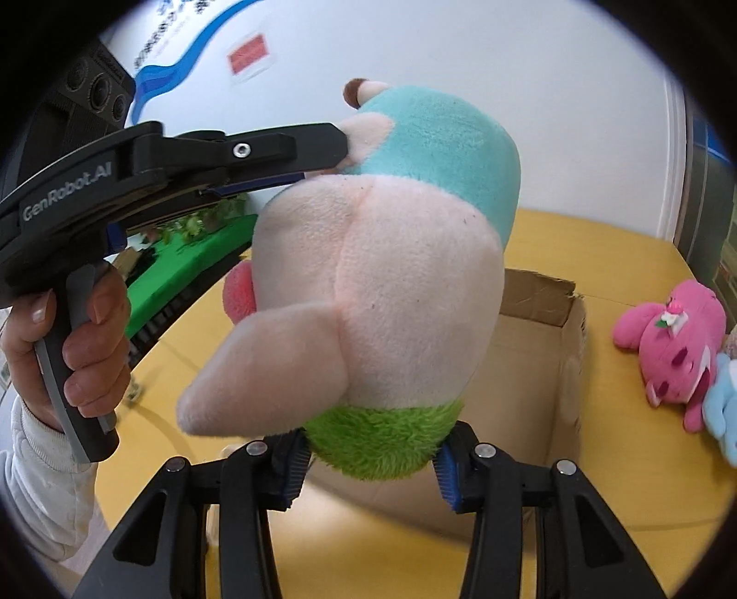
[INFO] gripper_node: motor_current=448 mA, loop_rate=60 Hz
is pixel (x=511, y=442) further away than 20 inches from cam no
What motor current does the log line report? 448 mA
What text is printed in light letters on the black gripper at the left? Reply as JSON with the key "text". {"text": "GenRobot.AI"}
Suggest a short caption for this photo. Grippers holding a plush toy above a table
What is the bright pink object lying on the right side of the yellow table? A plush toy
